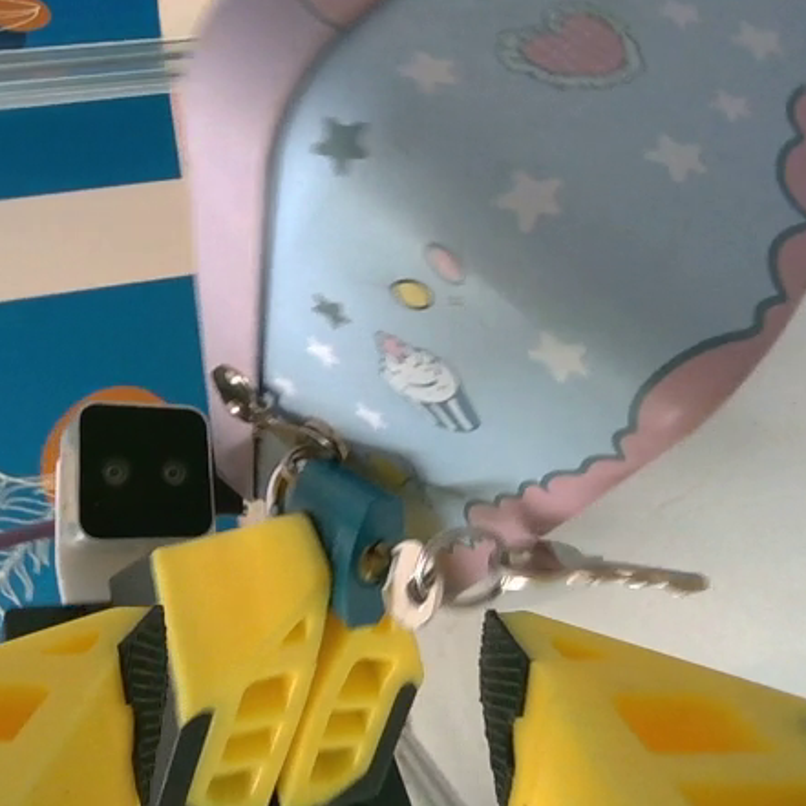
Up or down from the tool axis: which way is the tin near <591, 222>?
Up.

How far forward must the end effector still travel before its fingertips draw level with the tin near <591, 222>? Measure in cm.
1.9 cm.

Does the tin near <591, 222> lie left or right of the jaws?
Right.

